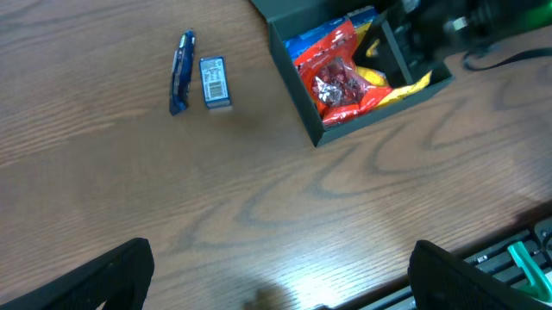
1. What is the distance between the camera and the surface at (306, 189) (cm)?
Around 42.3 centimetres.
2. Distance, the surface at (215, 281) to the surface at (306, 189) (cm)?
I'd say 18.5 centimetres.
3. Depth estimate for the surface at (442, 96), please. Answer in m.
The surface at (442, 96) sits about 0.453 metres away.
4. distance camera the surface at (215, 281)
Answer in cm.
Depth: 39.6 centimetres.
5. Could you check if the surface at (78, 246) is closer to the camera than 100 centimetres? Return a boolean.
true
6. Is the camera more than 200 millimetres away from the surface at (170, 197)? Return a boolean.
true
